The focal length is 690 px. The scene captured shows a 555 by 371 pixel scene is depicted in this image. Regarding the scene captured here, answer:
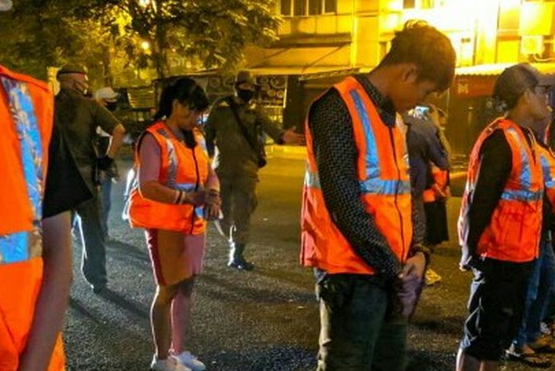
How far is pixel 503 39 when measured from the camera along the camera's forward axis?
26290mm

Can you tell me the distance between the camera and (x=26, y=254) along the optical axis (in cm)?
160

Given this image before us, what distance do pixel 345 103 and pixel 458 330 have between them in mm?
3819

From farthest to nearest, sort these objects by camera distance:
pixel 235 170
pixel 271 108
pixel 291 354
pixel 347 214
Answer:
1. pixel 271 108
2. pixel 235 170
3. pixel 291 354
4. pixel 347 214

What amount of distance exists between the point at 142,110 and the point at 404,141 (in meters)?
27.0

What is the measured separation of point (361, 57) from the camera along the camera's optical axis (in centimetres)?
2987

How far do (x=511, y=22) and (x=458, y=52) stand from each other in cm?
224

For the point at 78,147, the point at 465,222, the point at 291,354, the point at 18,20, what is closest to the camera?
the point at 465,222

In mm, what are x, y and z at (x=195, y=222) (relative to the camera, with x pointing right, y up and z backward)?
(-546, -252, -4628)

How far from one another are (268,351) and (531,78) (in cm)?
275

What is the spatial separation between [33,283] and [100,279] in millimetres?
5351

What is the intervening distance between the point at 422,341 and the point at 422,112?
8.06ft

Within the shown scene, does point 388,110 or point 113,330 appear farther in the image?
point 113,330

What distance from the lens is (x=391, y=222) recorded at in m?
2.73

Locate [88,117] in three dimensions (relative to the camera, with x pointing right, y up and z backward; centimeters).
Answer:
(-180, 64, -669)

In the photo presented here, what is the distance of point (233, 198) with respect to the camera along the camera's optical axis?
8.03 metres

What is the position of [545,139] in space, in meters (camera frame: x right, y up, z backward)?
(2.11, 0.36, -5.31)

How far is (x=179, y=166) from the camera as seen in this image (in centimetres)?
464

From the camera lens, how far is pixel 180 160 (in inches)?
183

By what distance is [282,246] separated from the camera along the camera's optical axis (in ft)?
30.5

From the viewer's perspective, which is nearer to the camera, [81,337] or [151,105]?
[81,337]

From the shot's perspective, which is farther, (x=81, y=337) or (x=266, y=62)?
(x=266, y=62)

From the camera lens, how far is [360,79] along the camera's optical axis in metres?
2.81
